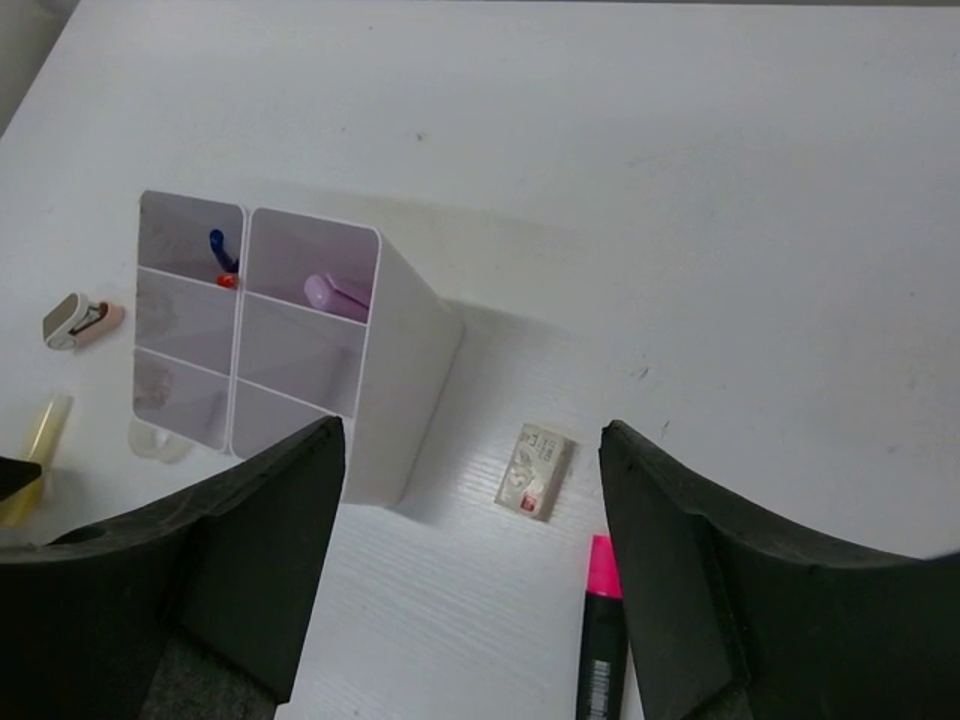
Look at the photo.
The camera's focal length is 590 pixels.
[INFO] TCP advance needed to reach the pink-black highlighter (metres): 0.007
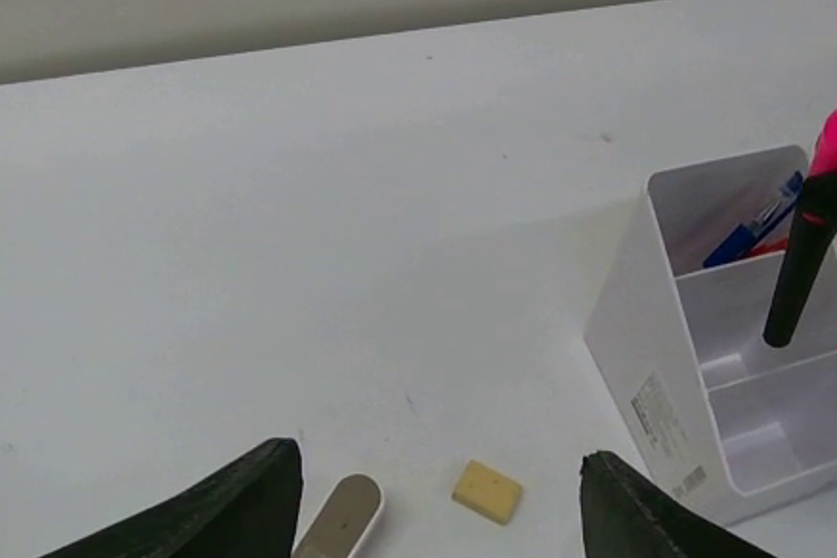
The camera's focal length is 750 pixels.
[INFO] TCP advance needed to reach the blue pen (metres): 0.219
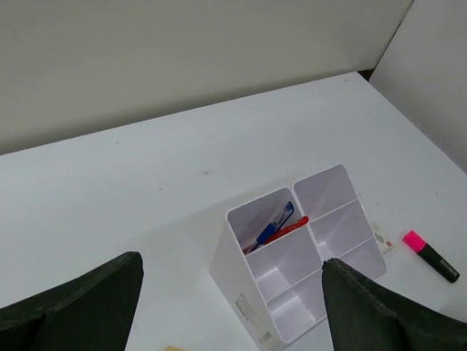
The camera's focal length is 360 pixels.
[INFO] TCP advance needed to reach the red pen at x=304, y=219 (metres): 0.191
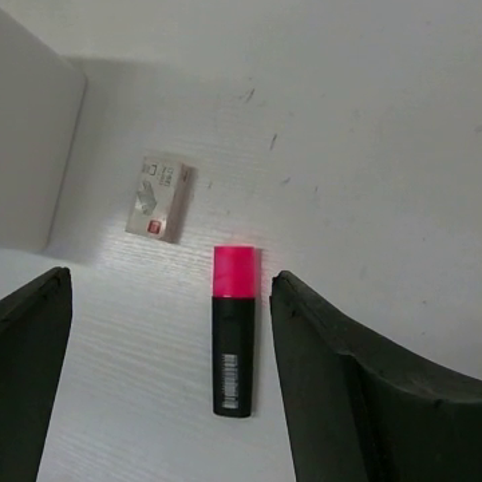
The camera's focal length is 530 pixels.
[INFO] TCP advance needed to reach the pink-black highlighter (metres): 0.084
